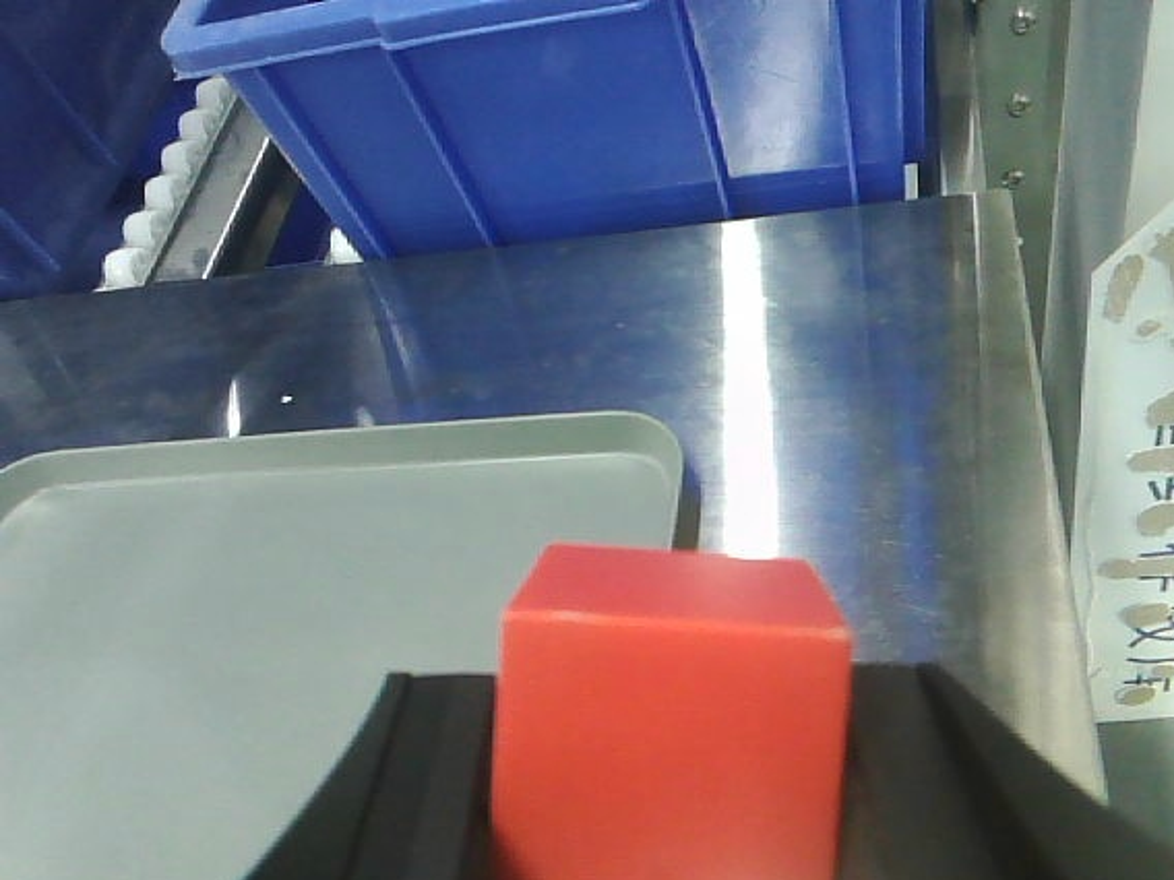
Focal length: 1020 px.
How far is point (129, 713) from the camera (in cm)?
38.5
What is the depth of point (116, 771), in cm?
36.8
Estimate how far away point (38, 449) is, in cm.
53.6
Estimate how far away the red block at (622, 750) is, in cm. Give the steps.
Actual span ≈ 3.4 cm
Edge pixels: (494, 743), (843, 762)
Span in pixels = √((843 - 494)² + (762 - 743)²) = 350 px
Distance = focal length × actual span / span in pixels = 1020 × 3.4 / 350 = 9.9 cm
